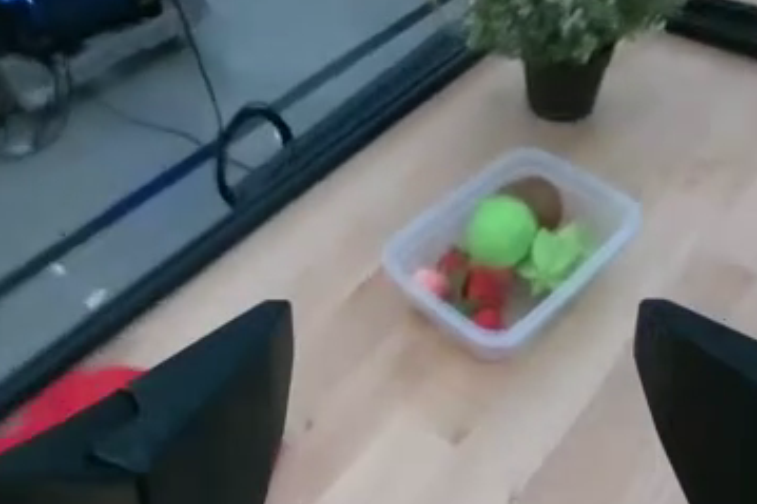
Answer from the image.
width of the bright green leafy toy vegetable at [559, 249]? I'd say 35 mm.
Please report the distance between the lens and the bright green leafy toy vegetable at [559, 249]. It's 484 mm away.
